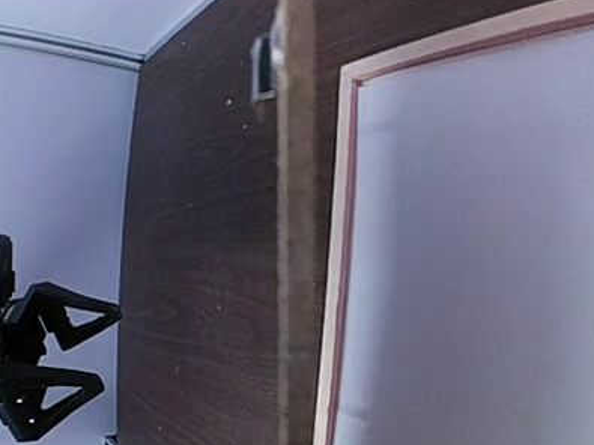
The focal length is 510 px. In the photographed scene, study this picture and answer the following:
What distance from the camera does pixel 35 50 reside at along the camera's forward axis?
2.704ft

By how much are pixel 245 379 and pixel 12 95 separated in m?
0.68

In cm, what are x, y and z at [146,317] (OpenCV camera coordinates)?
(-22.3, 14.1, 72.7)

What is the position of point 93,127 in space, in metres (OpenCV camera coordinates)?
(-0.376, -0.180, 0.888)

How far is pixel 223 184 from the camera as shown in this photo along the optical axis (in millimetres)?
573

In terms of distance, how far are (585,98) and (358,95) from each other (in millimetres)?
191

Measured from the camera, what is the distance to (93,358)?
0.84 metres

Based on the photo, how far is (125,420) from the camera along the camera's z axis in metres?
0.78

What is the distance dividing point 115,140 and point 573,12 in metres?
0.83

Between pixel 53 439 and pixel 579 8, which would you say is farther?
pixel 53 439

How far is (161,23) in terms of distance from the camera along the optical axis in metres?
0.79

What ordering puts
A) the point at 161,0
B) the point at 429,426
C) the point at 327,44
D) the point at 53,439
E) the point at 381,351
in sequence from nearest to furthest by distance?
1. the point at 429,426
2. the point at 381,351
3. the point at 327,44
4. the point at 161,0
5. the point at 53,439

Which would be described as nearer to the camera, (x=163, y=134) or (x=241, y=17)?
(x=241, y=17)

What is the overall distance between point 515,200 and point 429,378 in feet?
0.42

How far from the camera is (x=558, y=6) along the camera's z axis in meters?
0.26

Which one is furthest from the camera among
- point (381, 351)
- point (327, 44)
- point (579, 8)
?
point (327, 44)

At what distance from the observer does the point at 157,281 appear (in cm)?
70.1

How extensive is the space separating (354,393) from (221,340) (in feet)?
0.70

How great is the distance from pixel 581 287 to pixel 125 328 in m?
0.72

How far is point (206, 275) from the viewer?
58.0 centimetres

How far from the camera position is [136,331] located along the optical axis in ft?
2.48

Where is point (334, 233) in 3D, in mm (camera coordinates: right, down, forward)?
(29, 9, 394)

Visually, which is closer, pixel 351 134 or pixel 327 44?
pixel 351 134
